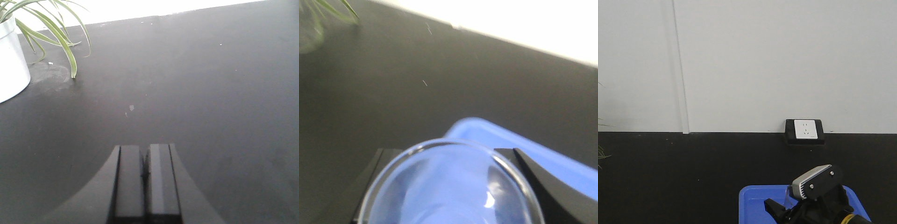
the point at (582, 176) distance from the blue tray located at (509, 135) (cm) ... 10
the blue tray located at (509, 135) camera range (cm) ... 34
the point at (354, 173)-the point at (450, 29) closer to camera ... point at (354, 173)
measured depth of the point at (314, 215) (cm) ... 27
depth to the point at (582, 176) (cm) ... 30
the point at (471, 116) z distance from camera (cm) ... 41
